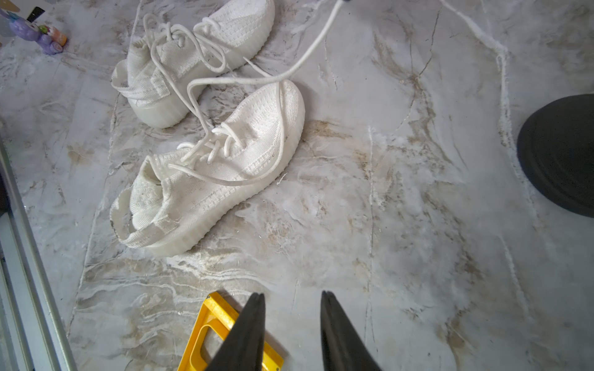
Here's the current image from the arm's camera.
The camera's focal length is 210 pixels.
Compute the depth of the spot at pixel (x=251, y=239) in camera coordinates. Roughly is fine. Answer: About 236 millimetres
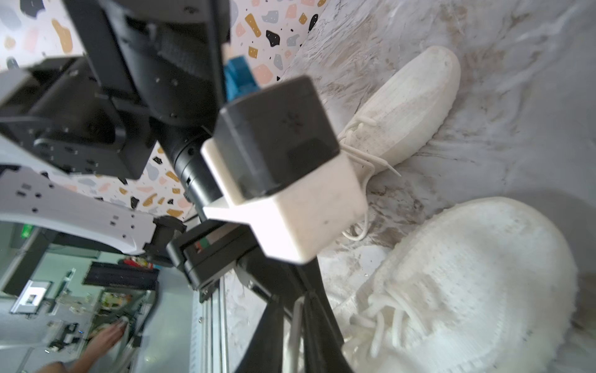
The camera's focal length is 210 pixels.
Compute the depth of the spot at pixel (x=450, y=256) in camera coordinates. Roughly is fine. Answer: About 139 millimetres
